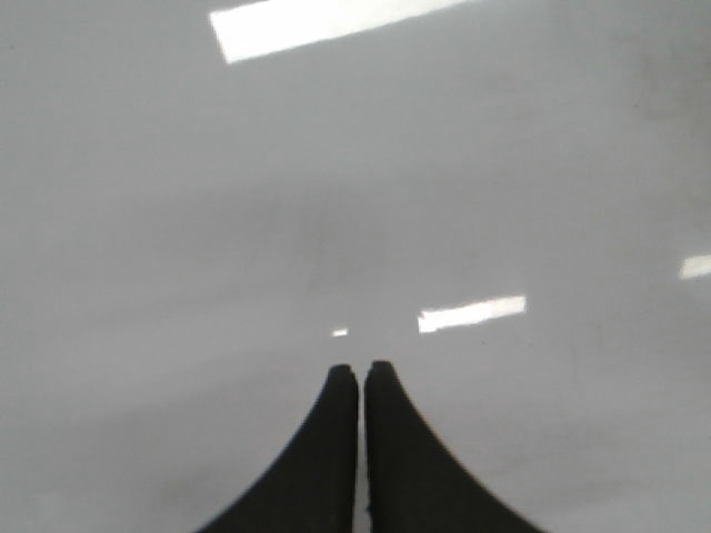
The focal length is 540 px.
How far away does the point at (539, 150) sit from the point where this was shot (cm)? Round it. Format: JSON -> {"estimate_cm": 17}
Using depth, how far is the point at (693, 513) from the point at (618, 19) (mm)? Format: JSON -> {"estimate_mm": 150}
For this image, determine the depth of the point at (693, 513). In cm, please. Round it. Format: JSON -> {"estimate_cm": 16}
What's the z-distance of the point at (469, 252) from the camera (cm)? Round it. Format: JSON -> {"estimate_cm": 17}
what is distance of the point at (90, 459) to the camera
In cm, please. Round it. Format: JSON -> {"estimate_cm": 17}
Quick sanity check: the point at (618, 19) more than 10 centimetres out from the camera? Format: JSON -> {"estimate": true}
